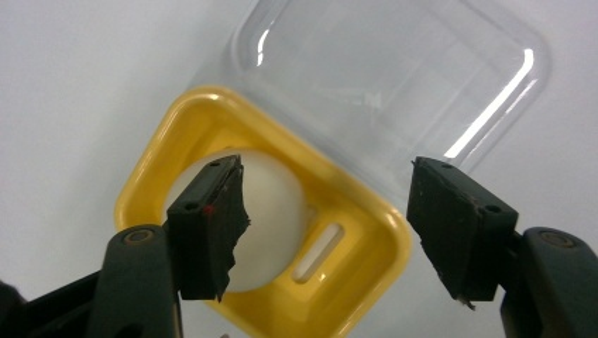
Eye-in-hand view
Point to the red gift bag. I can't answer that: there isn't a red gift bag in the photo.
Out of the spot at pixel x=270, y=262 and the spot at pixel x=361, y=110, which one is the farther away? The spot at pixel x=361, y=110
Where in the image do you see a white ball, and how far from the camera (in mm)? x=272, y=211, 131 mm
